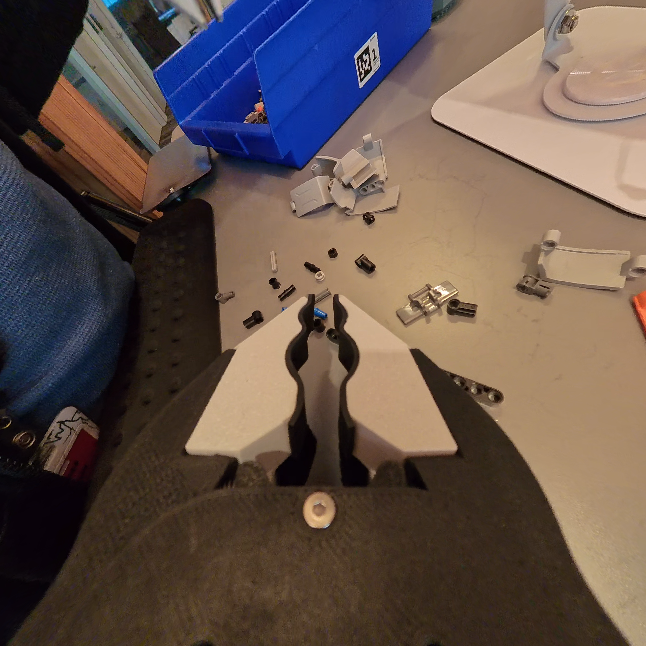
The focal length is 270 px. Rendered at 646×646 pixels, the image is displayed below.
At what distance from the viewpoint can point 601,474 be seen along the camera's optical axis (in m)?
0.112

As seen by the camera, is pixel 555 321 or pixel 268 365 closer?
pixel 268 365

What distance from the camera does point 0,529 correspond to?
13.4cm

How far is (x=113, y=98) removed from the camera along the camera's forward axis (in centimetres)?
320.0

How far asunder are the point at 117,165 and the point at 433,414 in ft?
2.323

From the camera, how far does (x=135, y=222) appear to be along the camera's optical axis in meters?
0.431

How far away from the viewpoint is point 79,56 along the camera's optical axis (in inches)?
112.87

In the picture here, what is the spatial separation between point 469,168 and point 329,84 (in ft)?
0.563

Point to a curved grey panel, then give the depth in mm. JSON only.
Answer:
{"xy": [587, 266], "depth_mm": 147}

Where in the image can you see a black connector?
(319, 323)

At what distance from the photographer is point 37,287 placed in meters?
0.163

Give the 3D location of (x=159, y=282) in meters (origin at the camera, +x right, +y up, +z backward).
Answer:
(-0.157, 0.039, -0.261)

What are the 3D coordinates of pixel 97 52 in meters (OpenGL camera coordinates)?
(-2.638, 3.162, -3.174)

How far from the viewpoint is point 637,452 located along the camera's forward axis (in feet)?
0.363

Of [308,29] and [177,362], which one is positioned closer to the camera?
[177,362]

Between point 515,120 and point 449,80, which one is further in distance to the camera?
point 449,80

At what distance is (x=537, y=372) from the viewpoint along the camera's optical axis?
0.446 feet

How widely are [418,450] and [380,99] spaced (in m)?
0.378

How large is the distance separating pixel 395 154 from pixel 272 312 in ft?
0.617
